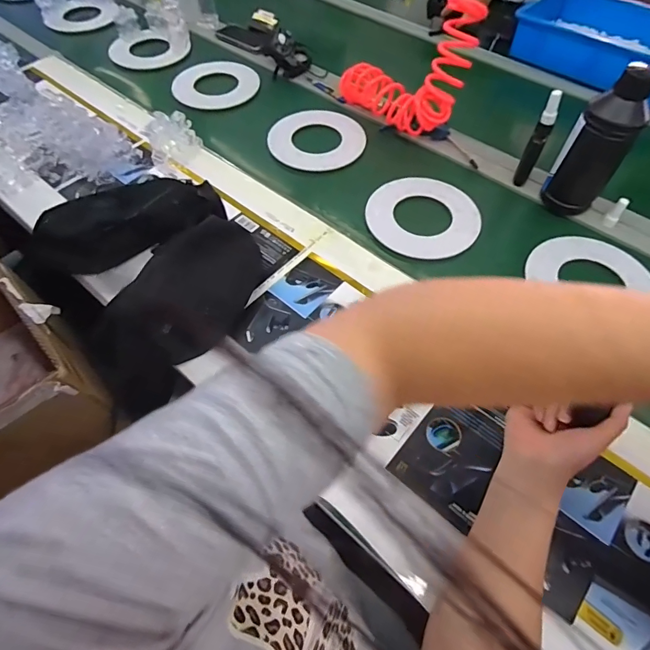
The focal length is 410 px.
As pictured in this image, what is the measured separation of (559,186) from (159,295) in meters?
0.662

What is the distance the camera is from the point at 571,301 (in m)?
0.224

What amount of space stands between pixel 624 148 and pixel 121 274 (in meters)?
0.807

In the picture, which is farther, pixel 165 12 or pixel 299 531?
pixel 165 12

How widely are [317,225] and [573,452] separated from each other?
489mm

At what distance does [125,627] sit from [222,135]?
0.965 m

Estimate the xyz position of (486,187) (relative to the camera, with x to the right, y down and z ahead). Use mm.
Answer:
(308, -262, 782)

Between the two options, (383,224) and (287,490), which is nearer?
(287,490)

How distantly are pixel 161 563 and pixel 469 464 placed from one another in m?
0.407

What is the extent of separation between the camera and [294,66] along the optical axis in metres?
0.936

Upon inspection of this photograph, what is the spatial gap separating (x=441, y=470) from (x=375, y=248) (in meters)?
0.356

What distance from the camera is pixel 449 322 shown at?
0.245 meters

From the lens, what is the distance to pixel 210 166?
0.775 meters

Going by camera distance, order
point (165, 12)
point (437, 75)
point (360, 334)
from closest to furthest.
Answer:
1. point (360, 334)
2. point (437, 75)
3. point (165, 12)

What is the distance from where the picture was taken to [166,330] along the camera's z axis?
55.7 centimetres

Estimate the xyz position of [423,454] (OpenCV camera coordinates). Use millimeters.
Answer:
(119, 156, 498)

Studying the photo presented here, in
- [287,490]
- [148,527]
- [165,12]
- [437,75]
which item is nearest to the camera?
[148,527]

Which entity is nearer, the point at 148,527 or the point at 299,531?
the point at 148,527

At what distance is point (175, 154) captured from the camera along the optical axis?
776 mm

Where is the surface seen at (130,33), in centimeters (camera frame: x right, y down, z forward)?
(-48.0, -72.0, 101.6)

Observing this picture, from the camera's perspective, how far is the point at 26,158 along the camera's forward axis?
0.763 m

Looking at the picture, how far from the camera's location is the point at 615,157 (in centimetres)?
62.4

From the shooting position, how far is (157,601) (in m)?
0.170
